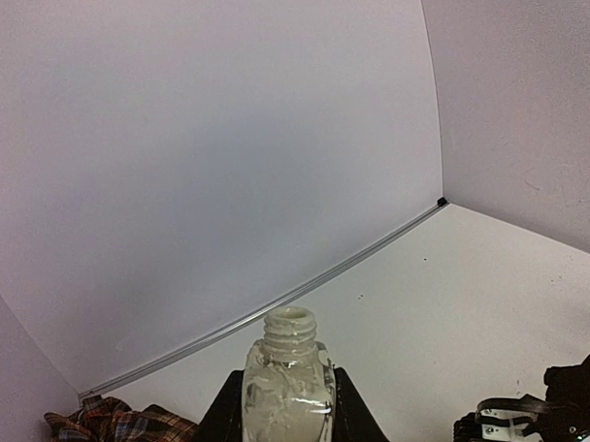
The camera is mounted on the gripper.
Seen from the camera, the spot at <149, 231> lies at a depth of 56.7 centimeters.
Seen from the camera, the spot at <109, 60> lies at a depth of 44.1 centimeters.
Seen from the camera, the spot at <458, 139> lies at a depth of 84.9 centimeters.
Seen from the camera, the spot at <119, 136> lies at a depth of 49.2 centimeters.
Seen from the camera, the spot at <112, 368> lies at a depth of 59.8 centimeters.
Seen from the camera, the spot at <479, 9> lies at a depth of 60.1 centimeters.
